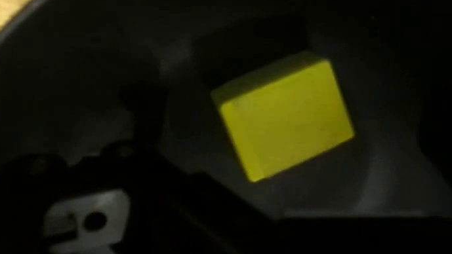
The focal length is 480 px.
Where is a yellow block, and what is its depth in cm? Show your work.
Pixel: (279, 103)
Edge pixels: (230, 137), (339, 89)
Apparent span = √((339 - 230)² + (137 - 89)²) = 119 px
True span ≈ 3.6 cm
Depth = focal length × true span / apparent span = 480 × 3.6 / 119 = 14.5 cm
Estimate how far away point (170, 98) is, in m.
0.161
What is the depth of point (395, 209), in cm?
17.1
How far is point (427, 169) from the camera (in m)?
0.163
